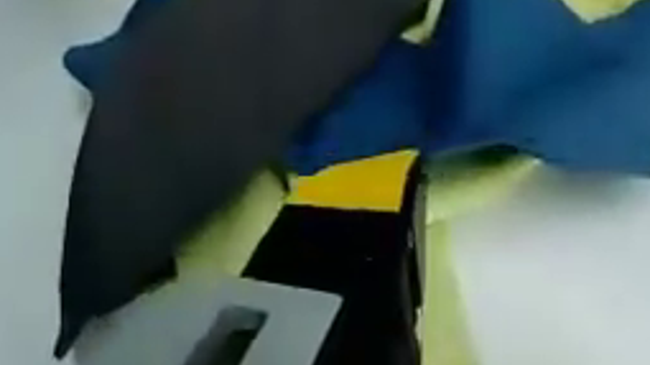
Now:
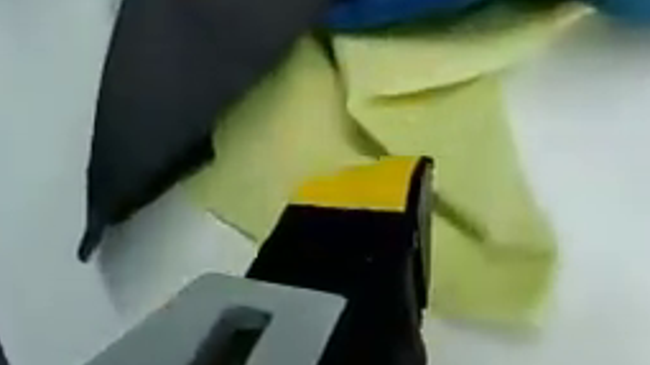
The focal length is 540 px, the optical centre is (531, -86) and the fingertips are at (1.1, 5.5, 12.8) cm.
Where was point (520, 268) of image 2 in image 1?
out of view
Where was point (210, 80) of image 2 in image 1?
[174, 195]
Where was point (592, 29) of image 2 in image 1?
[546, 178]
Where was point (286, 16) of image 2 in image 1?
[247, 140]
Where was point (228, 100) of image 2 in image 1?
[189, 221]
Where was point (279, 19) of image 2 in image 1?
[240, 141]
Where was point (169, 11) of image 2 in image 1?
[136, 117]
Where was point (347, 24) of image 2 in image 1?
[301, 166]
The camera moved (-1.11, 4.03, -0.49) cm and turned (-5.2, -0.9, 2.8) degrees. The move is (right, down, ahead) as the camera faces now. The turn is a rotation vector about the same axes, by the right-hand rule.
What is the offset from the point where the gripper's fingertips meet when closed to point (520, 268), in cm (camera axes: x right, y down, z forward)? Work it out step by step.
In image 1: out of view, so can't triangulate
Estimated depth ~ 12.9 cm
Right of the camera ~ -0.3 cm
Down from the camera ~ 10.0 cm
From the fingertips = (right, down, depth) - fingertips = (-0.3, 10.0, 12.9) - (1.1, 5.5, 12.8) = (-1.4, 4.5, 0.1) cm
Is that point where the fingertips would close? no
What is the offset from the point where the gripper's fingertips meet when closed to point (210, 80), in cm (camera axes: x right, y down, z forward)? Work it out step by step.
In image 1: (174, 195)
Lens distortion: too large to triangulate
Estimated depth ~ 15.7 cm
Right of the camera ~ -11.2 cm
Down from the camera ~ 5.8 cm
From the fingertips = (right, down, depth) - fingertips = (-11.2, 5.8, 15.7) - (1.1, 5.5, 12.8) = (-12.3, 0.3, 2.9) cm
Is that point where the fingertips would close? no
